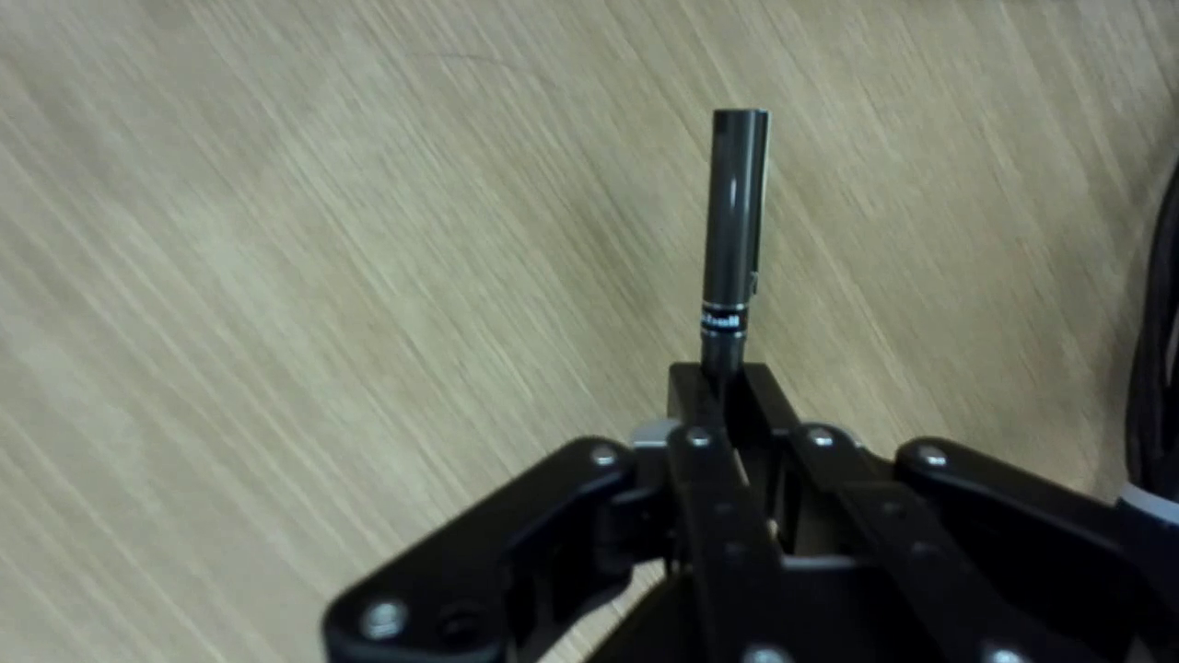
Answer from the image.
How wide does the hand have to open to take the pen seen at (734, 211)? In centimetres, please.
It's about 1.2 centimetres across.
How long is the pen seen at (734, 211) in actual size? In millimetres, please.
My estimate is 63 millimetres.
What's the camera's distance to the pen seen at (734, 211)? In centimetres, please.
Roughly 14.6 centimetres.
